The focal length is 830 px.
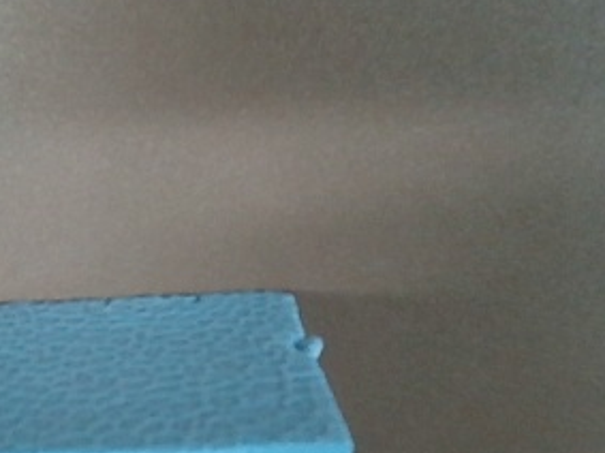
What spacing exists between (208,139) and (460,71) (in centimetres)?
4.4

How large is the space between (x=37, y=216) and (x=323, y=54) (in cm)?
5.7

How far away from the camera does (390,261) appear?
0.15m

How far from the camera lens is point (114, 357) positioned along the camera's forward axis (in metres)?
0.12

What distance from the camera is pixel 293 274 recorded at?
0.502ft

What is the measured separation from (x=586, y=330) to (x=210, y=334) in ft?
0.24

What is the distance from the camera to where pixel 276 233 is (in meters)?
0.15

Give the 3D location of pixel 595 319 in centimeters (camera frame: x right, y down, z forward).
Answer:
(5.4, 1.8, 16.4)

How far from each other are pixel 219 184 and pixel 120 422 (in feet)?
0.18

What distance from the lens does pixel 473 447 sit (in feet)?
0.55

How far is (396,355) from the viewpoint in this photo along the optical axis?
0.16m

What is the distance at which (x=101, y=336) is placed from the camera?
5.17 inches

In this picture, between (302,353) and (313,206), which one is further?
(313,206)

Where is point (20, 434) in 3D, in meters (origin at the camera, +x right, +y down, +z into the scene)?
(-0.035, 0.026, 0.097)

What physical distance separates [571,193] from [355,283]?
0.04 meters

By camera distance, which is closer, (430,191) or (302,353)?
(302,353)

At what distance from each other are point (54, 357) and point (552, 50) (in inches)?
3.85

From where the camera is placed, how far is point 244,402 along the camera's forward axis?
109mm

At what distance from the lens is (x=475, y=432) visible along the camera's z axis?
0.17 metres

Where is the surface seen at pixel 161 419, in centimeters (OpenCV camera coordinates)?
(-1.8, 2.5, 10.3)

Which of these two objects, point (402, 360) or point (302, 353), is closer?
point (302, 353)
